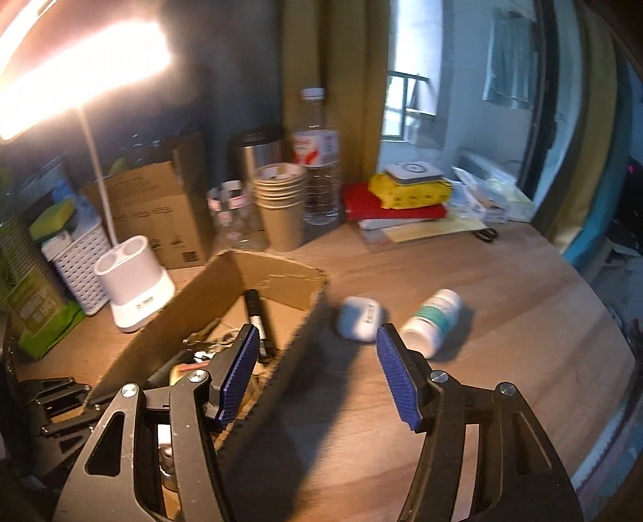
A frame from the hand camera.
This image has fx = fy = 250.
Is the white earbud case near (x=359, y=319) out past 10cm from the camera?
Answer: Yes.
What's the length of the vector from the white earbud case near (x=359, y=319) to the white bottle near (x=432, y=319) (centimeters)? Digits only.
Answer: 7.6
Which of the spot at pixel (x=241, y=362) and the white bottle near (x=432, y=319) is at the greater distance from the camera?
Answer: white bottle near (x=432, y=319)
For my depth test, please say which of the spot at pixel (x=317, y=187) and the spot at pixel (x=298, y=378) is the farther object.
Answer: spot at pixel (x=317, y=187)
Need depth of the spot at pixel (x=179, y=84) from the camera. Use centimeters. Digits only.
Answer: 25.5
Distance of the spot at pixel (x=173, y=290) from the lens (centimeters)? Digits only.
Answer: 29.2
